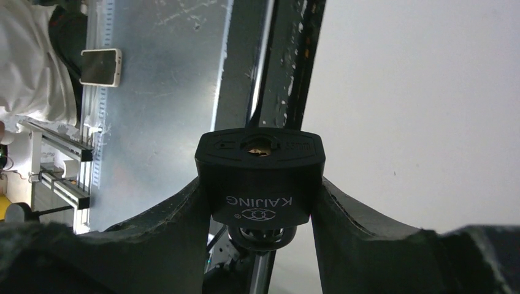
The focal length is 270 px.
Relative to the black padlock, is the phone on the left or the right in the image?
Left
If a person carried the phone to the black padlock, would they be moving it farther from the camera or closer to the camera?
Closer
In the image, does the phone appear up or down from the black padlock?
Up
Is the width of the black padlock over 0.1 meters? (Y/N)
N
